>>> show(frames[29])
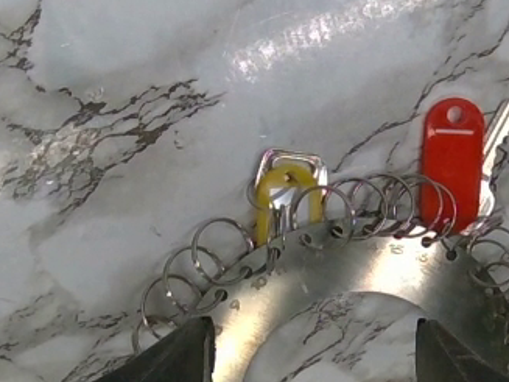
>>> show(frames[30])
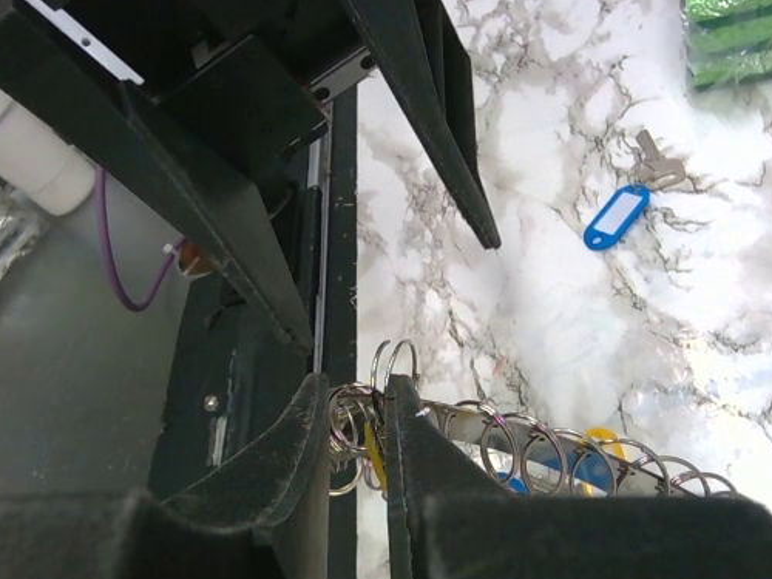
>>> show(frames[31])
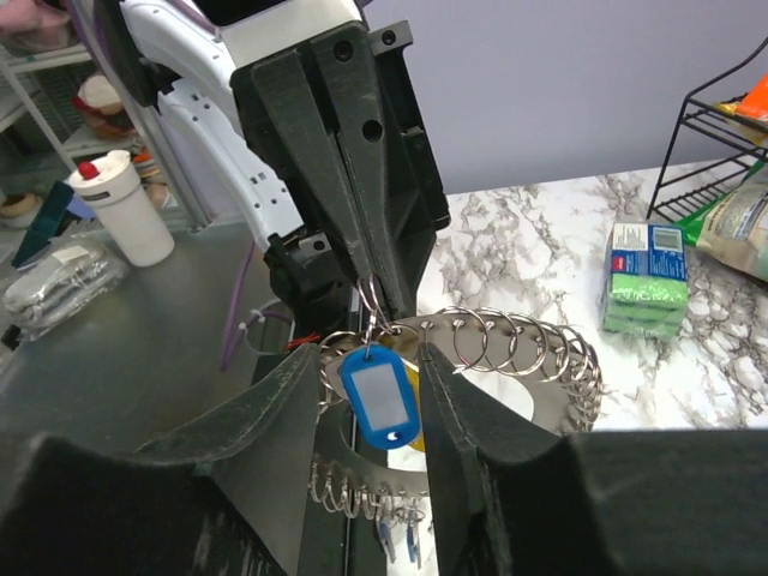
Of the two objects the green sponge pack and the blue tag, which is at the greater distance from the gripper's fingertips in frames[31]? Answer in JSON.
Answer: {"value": "green sponge pack"}
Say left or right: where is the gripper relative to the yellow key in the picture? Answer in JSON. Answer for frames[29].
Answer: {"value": "right"}
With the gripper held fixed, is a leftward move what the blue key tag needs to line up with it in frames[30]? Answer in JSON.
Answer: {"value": true}
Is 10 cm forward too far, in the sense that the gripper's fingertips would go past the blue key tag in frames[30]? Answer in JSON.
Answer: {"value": false}
